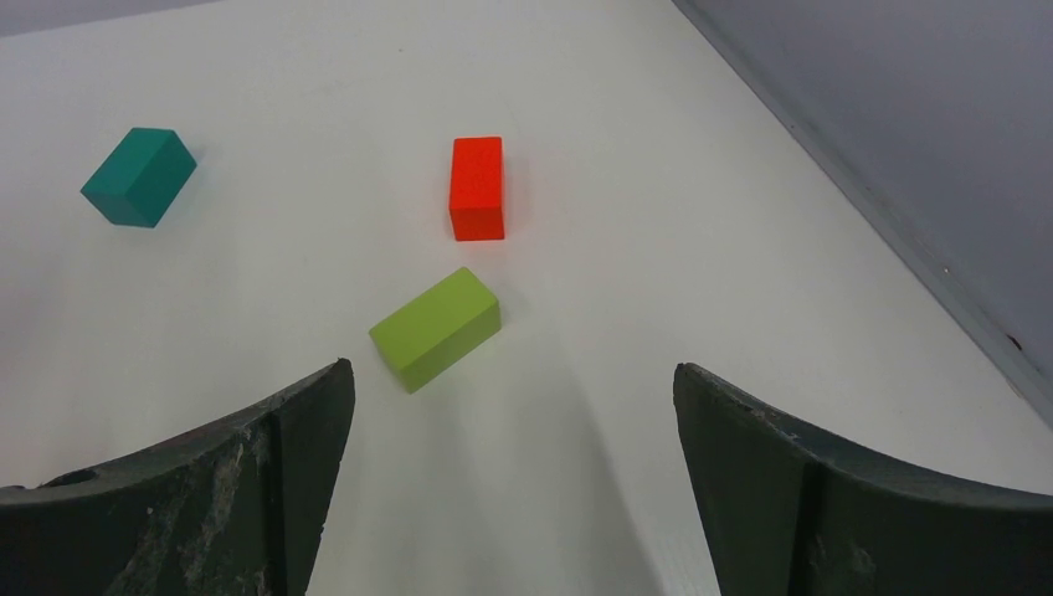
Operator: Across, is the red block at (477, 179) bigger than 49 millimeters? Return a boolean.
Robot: false
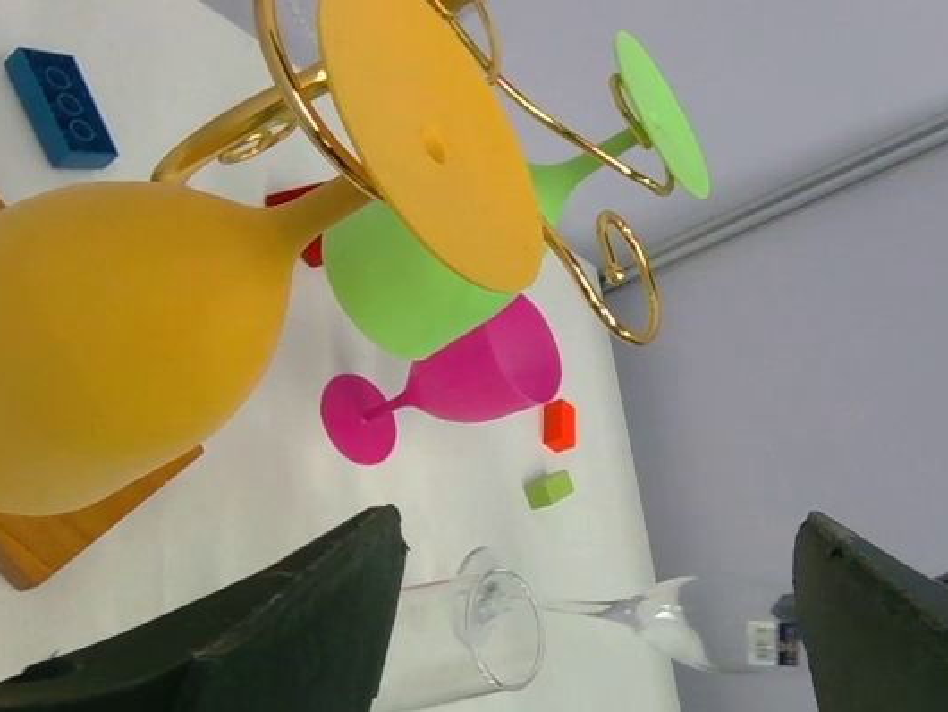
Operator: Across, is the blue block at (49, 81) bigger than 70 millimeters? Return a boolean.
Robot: false
